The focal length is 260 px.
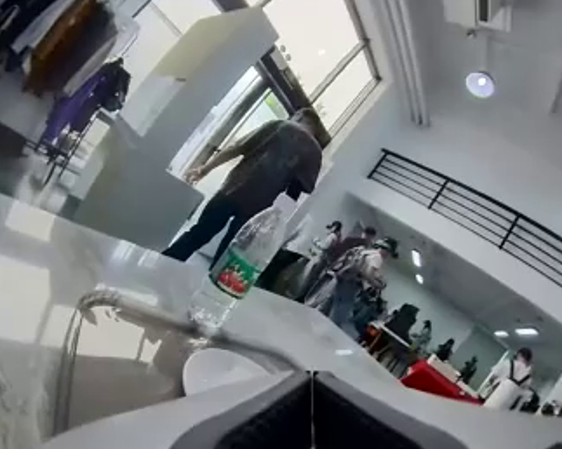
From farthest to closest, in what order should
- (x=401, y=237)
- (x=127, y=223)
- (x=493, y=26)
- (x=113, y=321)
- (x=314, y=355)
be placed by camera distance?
(x=401, y=237) → (x=493, y=26) → (x=127, y=223) → (x=314, y=355) → (x=113, y=321)

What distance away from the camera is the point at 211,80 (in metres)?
1.49

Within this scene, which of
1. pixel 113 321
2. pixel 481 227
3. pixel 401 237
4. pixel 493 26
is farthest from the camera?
pixel 401 237

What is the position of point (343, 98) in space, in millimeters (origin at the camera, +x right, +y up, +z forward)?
(1142, 2400, 4630)

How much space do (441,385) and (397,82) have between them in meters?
5.35

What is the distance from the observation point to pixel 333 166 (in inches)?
124.43

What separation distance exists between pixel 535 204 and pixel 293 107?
4.58 metres

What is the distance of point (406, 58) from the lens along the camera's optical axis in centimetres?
403.5

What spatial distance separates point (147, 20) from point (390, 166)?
4.86 m

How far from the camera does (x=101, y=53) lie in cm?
175.5

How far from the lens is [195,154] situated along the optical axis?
339.4 cm

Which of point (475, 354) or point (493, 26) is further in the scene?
point (475, 354)

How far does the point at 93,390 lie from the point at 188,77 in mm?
1638

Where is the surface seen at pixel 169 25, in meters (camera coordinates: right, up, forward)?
(-1.252, 2.185, 2.442)

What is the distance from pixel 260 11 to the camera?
1425 mm

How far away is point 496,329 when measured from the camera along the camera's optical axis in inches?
192.09

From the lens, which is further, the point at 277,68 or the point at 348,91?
the point at 348,91

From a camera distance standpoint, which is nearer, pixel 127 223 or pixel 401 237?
pixel 127 223

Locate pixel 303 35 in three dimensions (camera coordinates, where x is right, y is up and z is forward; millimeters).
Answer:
(283, 2811, 3455)

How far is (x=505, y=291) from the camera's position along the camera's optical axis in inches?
136.07

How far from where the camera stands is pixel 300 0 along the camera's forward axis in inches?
122.44

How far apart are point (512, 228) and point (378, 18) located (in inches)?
167.23

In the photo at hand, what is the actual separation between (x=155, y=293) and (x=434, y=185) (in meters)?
5.37
